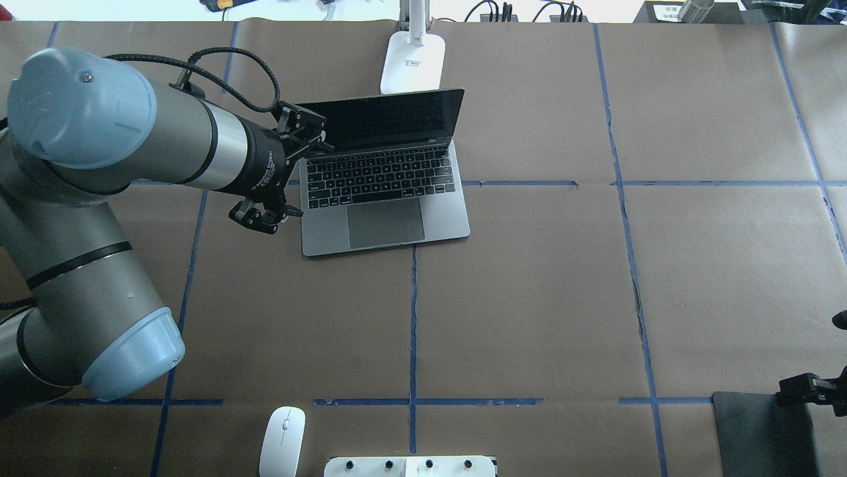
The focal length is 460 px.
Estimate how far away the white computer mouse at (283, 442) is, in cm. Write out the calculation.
Opposite edges: (264, 439), (302, 445)
Physical span ≈ 5.8 cm
Apparent span = sqrt((302 - 264)^2 + (445 - 439)^2) = 38 px
Depth = focal length * physical span / apparent span = 460 * 5.8 / 38 = 70.2 cm
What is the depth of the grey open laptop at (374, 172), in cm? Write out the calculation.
Opposite edges: (367, 97), (382, 247)
Physical span ≈ 30.4 cm
Apparent span = sqrt((382 - 367)^2 + (247 - 97)^2) = 151 px
Depth = focal length * physical span / apparent span = 460 * 30.4 / 151 = 92.6 cm
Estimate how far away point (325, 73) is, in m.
0.986
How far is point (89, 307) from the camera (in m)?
0.345
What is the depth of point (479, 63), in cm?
99.8
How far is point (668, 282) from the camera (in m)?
0.829
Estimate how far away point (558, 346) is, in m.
0.790
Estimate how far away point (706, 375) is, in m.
0.778
